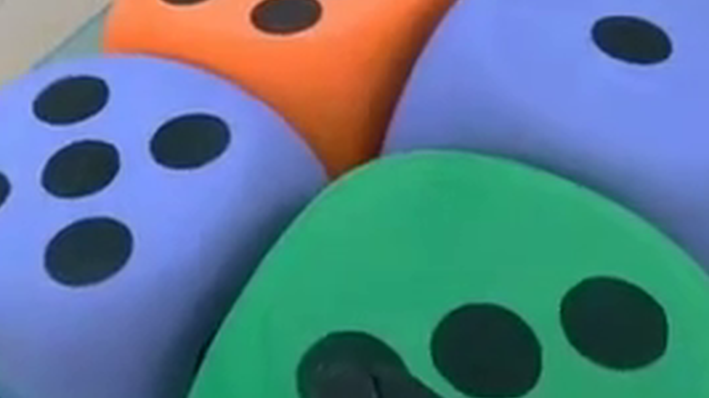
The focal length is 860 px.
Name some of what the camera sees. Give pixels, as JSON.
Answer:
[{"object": "one-pip purple die", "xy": [620, 65]}, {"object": "five-pip purple die", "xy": [86, 197]}]

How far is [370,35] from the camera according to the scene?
0.219m

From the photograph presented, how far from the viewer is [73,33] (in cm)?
33.6

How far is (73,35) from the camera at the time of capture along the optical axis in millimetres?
334

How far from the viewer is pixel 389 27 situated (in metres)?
0.222
